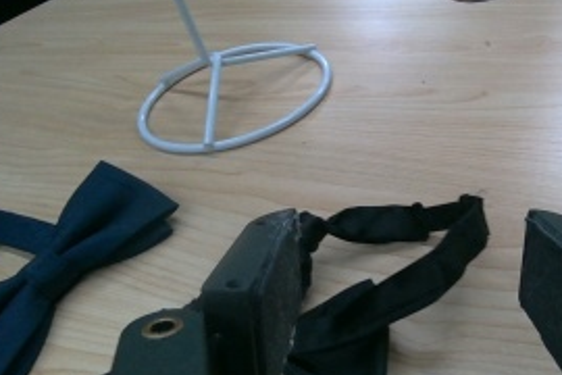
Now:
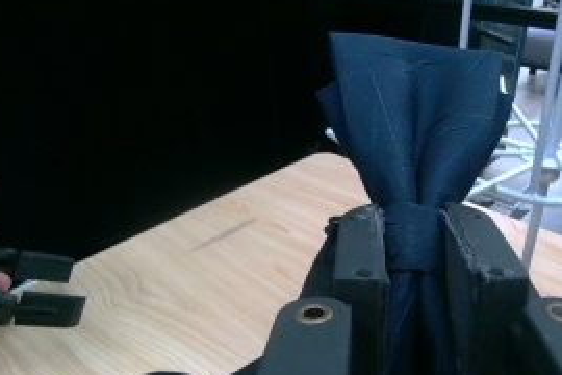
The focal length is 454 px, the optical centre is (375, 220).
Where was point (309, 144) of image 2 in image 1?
hidden
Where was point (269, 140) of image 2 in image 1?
hidden
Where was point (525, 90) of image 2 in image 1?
out of view
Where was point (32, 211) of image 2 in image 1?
out of view
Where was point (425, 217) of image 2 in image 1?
moved
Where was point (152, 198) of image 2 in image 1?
out of view
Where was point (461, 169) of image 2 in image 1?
moved
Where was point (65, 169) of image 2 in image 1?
out of view
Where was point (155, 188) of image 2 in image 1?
out of view
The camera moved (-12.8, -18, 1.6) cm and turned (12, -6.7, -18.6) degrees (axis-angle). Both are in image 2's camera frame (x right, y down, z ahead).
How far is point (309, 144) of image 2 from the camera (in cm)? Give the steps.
In image 1: hidden, so can't triangulate
Depth by eye: about 163.1 cm
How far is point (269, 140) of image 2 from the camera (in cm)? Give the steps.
In image 1: hidden, so can't triangulate
Depth by eye: about 148.4 cm
